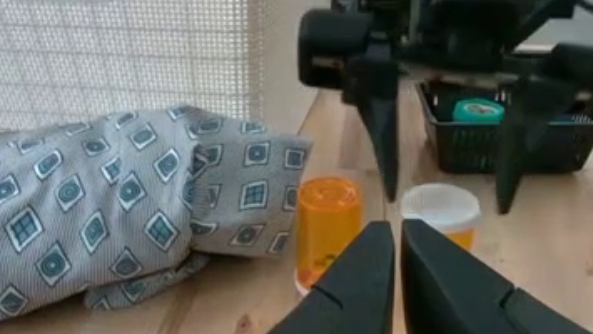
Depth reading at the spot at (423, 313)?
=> 8.5 cm.
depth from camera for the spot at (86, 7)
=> 38.1 cm.
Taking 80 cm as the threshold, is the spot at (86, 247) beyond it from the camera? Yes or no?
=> No.
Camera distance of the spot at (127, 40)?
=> 39.0 cm.
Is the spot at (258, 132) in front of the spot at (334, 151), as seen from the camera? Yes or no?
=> Yes.
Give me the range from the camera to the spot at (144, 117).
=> 35.8 cm.
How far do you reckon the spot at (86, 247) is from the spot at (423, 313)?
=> 28.8 cm.
